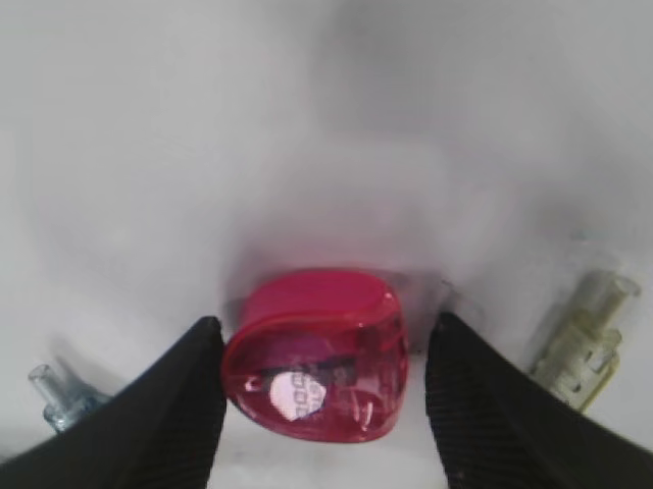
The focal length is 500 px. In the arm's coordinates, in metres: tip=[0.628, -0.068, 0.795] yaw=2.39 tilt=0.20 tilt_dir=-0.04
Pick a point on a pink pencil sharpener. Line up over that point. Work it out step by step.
Pink pencil sharpener: pixel (317, 357)
Where the gripper would land: (323, 330)
Gap right in the image ≈ 0.000 m
Gap up in the image ≈ 0.004 m
Image right, in the arm's axes = (cos(yaw), sin(yaw)) = (cos(2.39), sin(2.39)) = (-0.731, 0.683)
Image up, in the arm's axes = (-sin(yaw), cos(yaw)) = (-0.683, -0.731)
Move = gap right × image right + gap up × image up = 0.000 × (-0.731, 0.683) + 0.004 × (-0.683, -0.731) = (-0.003, -0.003) m
Goal = tip + move = (0.628, -0.068) + (-0.003, -0.003) = (0.625, -0.071) m
Length of the move = √((-0.003)² + (-0.003)²) = 0.004 m
Lined up to begin with (within 0.02 m)? 0.004 < 0.02, so yes
